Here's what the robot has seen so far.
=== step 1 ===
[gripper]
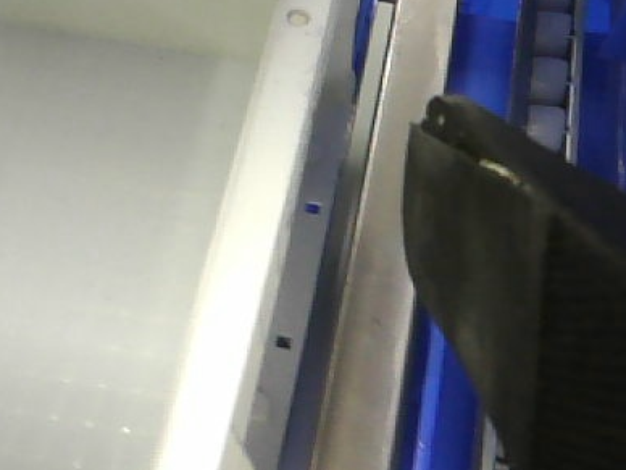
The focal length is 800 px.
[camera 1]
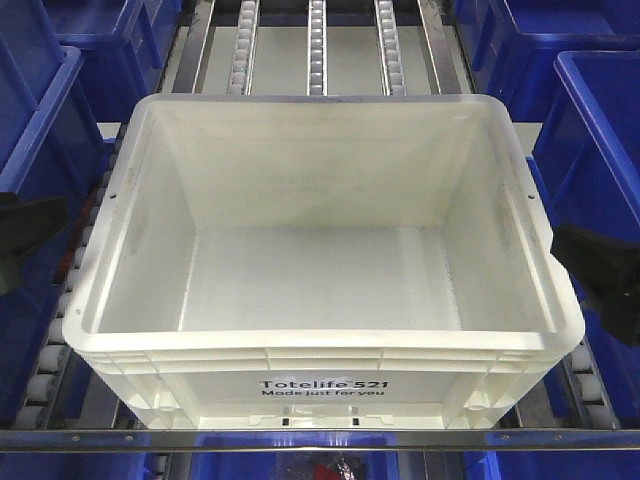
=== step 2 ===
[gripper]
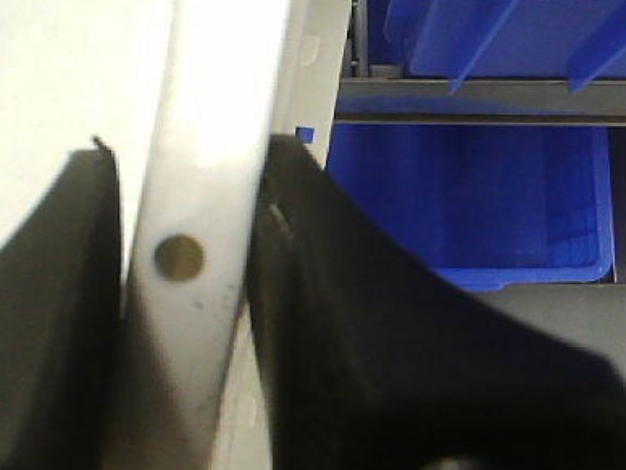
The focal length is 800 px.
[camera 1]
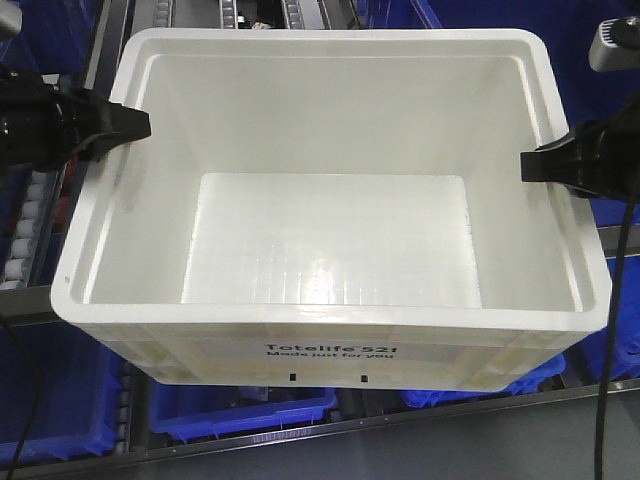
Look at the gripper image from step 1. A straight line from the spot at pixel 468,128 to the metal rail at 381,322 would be 28.3 cm long.
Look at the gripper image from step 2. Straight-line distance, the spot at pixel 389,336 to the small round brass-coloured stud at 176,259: 4.3 cm.
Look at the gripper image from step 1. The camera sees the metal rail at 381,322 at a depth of 38.5 cm.
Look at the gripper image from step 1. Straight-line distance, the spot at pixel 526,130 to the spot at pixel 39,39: 29.6 cm.
